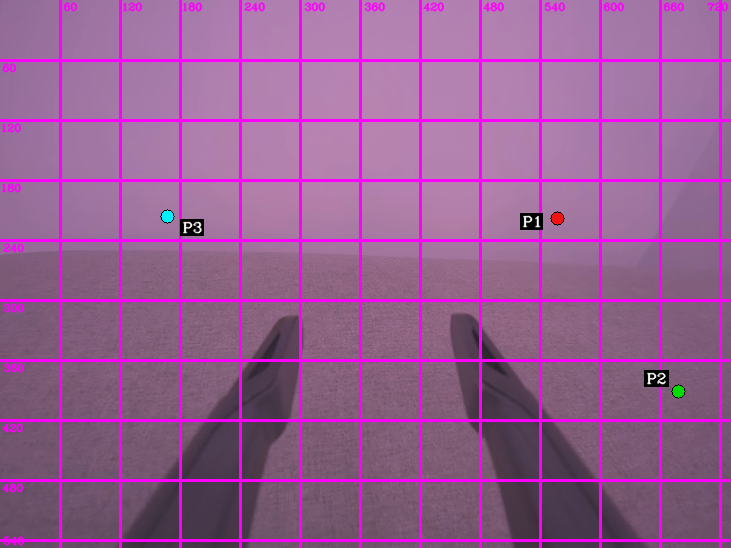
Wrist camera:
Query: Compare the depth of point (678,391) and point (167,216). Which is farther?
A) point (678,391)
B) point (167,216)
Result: B
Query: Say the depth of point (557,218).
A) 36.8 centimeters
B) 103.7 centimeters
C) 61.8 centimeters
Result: C
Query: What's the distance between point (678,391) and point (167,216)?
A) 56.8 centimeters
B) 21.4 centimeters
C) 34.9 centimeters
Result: A
